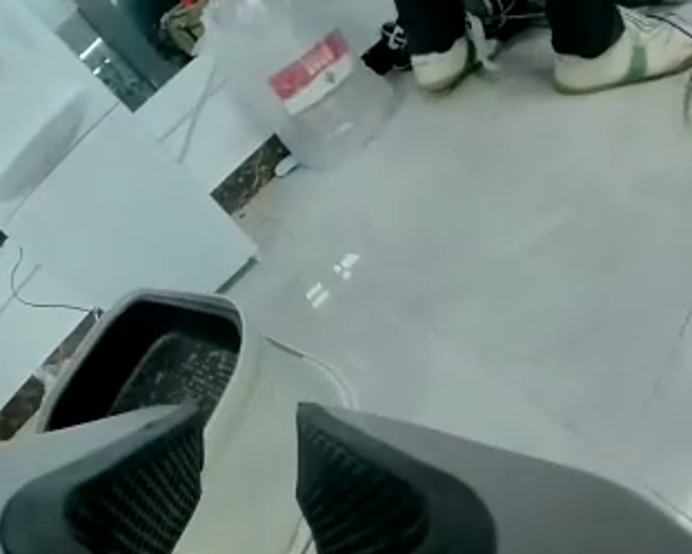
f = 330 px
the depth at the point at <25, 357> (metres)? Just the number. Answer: 0.662
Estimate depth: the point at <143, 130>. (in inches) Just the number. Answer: 17.0
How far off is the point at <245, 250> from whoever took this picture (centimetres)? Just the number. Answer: 62.6
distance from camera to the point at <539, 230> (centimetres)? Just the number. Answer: 40.3
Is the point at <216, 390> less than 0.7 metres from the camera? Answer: Yes
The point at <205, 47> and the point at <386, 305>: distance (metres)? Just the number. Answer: 0.620
